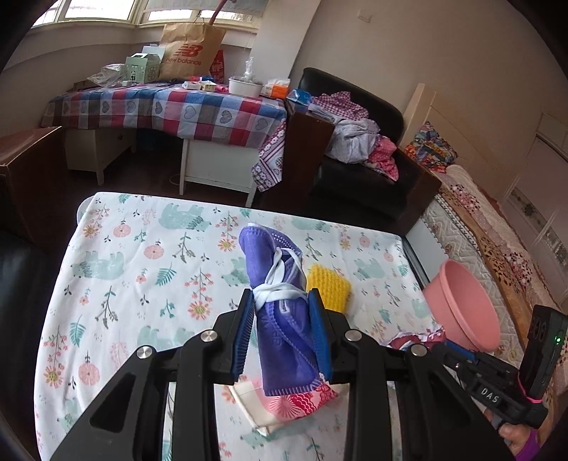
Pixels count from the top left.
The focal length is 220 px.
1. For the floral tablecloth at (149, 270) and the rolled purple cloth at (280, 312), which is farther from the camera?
floral tablecloth
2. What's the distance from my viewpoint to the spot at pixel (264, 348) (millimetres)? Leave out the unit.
103
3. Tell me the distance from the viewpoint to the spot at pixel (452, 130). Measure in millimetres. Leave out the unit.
1248
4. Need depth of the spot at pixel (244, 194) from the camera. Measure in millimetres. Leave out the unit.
1153
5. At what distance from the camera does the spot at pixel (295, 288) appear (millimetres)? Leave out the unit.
117
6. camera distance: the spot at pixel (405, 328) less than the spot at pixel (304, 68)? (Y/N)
Y
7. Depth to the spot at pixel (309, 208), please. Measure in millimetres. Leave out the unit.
1035
